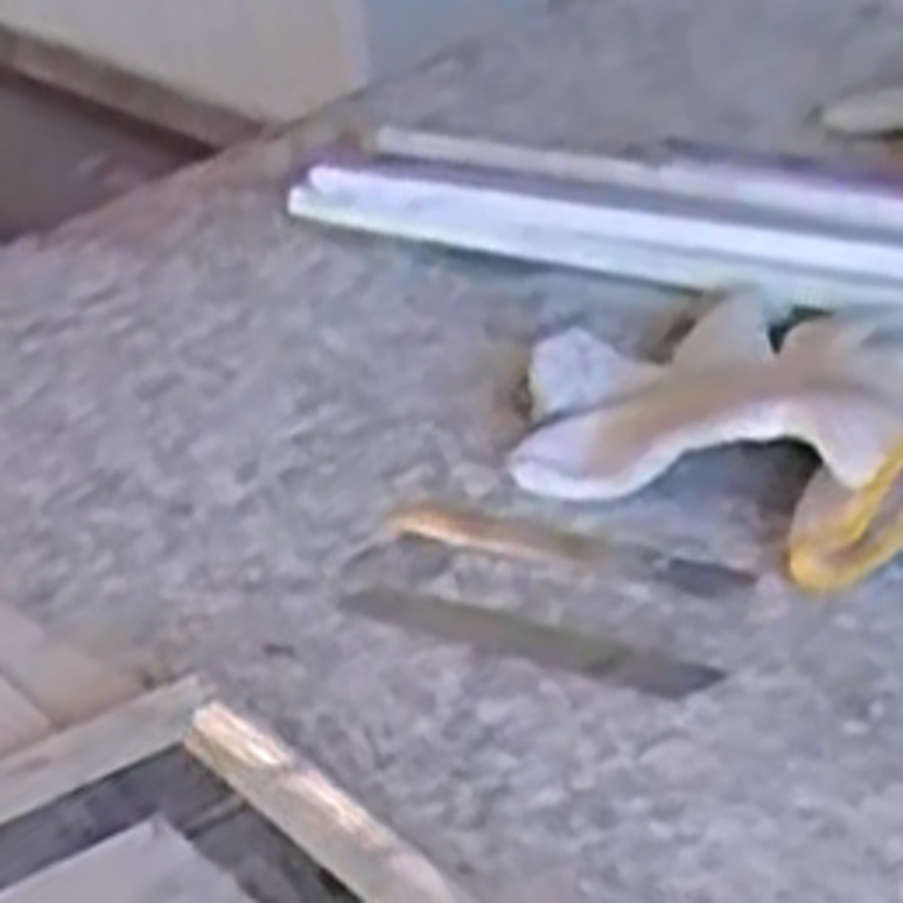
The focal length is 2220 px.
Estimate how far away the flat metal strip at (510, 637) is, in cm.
59.5
